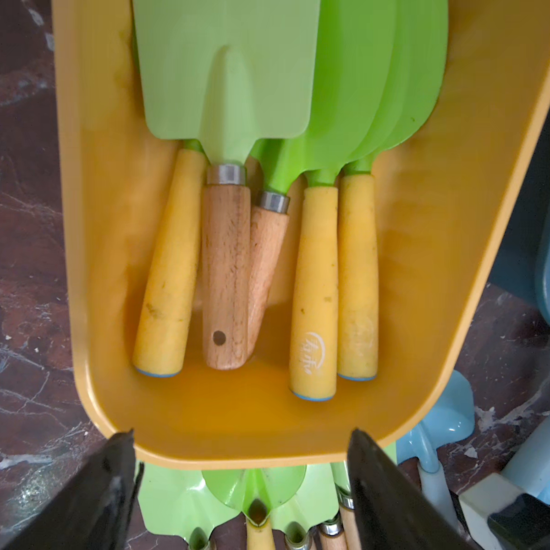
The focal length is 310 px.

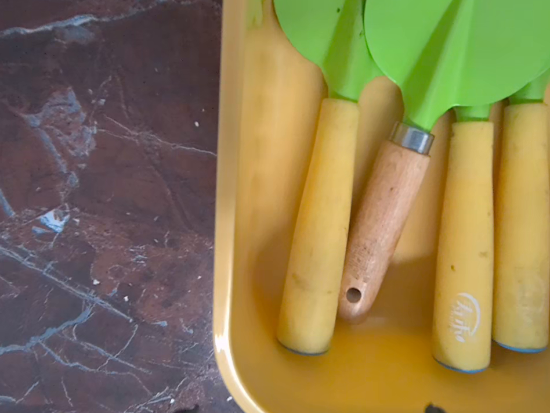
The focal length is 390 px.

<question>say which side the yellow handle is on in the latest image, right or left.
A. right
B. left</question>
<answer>A</answer>
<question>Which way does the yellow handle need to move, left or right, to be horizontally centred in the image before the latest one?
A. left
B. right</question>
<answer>B</answer>
